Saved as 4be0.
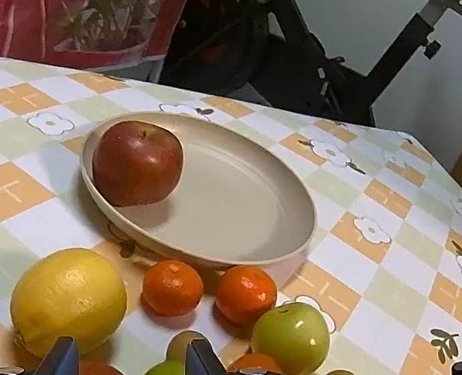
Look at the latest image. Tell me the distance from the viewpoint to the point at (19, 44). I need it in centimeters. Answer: 99.7 cm
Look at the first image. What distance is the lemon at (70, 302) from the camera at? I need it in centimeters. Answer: 22.5 cm
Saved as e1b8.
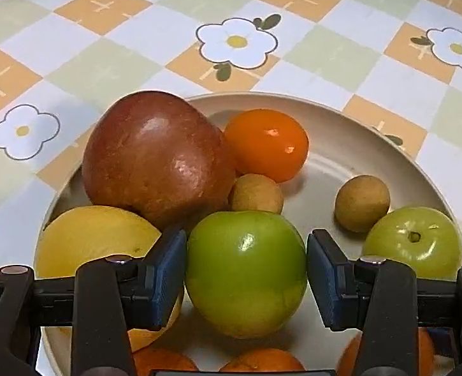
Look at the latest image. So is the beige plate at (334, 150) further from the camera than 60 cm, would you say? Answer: no
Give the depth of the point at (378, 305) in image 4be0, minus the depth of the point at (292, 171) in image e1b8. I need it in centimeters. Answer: 15.5 cm
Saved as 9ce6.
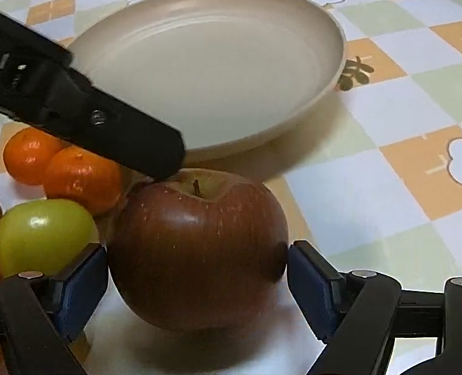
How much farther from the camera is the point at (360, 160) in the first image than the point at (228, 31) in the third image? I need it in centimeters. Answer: 28.7 cm
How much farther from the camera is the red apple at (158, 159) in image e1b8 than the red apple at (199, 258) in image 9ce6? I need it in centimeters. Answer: 6.1 cm
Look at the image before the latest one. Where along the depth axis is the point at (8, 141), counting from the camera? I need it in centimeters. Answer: 25.3 cm
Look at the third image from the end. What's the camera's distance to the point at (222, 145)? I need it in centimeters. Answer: 47.7 cm
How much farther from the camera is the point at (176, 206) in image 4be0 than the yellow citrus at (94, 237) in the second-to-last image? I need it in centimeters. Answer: 22.4 cm
